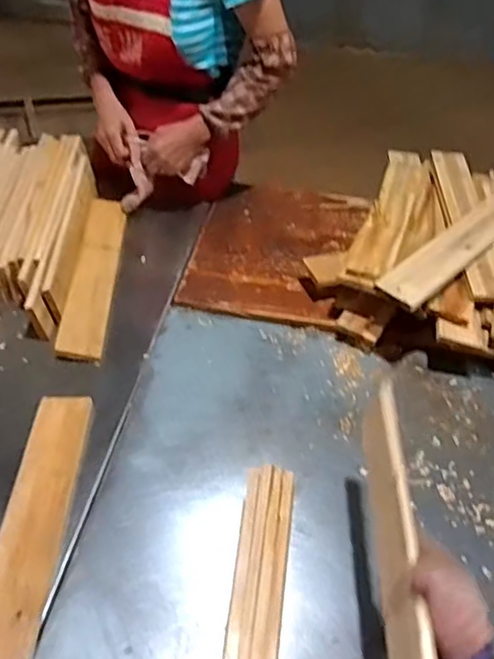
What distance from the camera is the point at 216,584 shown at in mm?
742

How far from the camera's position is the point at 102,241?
1225 millimetres

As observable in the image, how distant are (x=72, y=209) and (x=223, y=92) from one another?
0.39 m

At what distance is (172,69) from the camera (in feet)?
3.92

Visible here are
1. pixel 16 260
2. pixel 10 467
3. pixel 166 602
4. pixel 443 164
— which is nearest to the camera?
pixel 166 602

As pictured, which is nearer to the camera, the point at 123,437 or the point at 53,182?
the point at 123,437

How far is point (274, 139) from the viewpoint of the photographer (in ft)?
7.32

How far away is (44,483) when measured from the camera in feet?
2.65

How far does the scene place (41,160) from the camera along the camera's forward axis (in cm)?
128.6

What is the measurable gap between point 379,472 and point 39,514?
45.3 cm

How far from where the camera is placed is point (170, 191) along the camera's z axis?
1.36 m

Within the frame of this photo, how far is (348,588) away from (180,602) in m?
0.22

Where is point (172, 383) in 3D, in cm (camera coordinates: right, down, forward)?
(-12.4, 9.2, 97.2)

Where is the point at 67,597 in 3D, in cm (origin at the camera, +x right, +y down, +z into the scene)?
(-22.3, 33.2, 69.5)

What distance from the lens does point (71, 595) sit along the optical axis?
69.7cm

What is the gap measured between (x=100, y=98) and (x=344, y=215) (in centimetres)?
57.4

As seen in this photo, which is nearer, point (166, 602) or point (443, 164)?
point (166, 602)

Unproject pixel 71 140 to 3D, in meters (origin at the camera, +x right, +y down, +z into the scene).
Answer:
(-0.396, -0.420, 1.377)

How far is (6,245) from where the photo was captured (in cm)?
109.9

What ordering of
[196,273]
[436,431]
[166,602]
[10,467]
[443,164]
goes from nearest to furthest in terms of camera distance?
[166,602], [10,467], [436,431], [196,273], [443,164]

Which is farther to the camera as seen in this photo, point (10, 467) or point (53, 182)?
point (53, 182)

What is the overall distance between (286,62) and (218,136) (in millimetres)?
189

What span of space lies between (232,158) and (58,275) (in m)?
0.46
